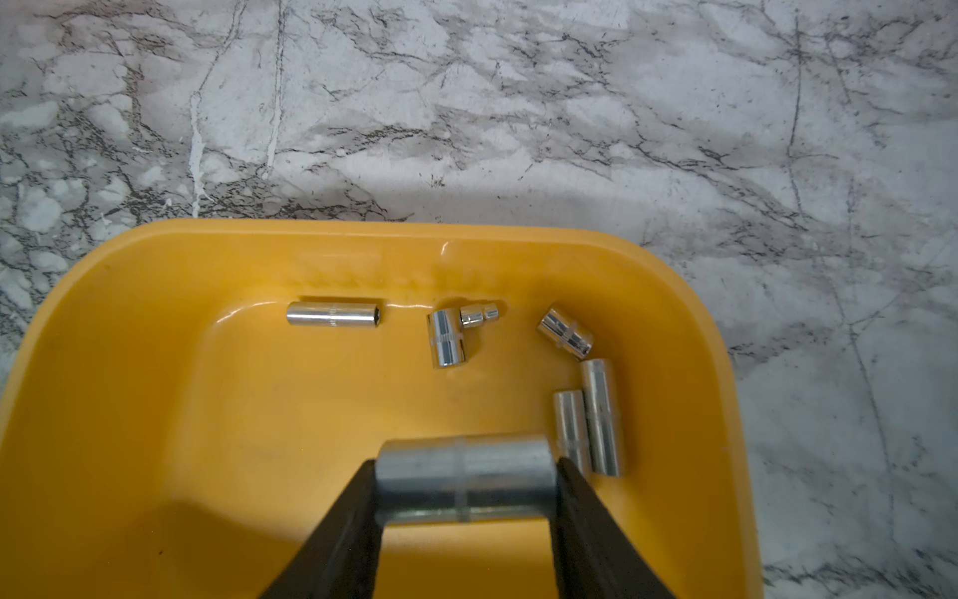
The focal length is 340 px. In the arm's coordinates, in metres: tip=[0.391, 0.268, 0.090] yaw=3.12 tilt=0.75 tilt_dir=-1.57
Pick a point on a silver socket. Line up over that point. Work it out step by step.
Silver socket: pixel (492, 481)
Spot straight below the gripper: (469, 483)
Gap right in the image ≈ 0.006 m
Gap up in the image ≈ 0.003 m
Image right, in the arm's axes = (cos(yaw), sin(yaw)) = (cos(3.12), sin(3.12)) = (-1.000, 0.022)
Image up, in the arm's axes = (-sin(yaw), cos(yaw)) = (-0.022, -1.000)
Move = gap right × image right + gap up × image up = 0.006 × (-1.000, 0.022) + 0.003 × (-0.022, -1.000) = (-0.006, -0.003) m
Goal = tip + move = (0.391, 0.268) + (-0.006, -0.003) = (0.385, 0.265) m
Length of the move = √((-0.006)² + (-0.003)²) = 0.007 m
Lined up before moving (within 0.02 m)? 0.007 < 0.02, so yes
